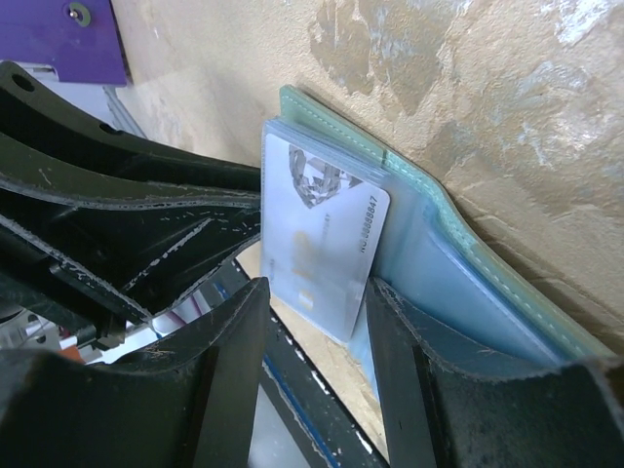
Which way, and how far, should the hand shift sideways to be centered on the pale credit card? -> 0.3 centimeters to the right
Approach-axis distance from fingertips to the pale credit card, please. -> about 1.7 centimeters
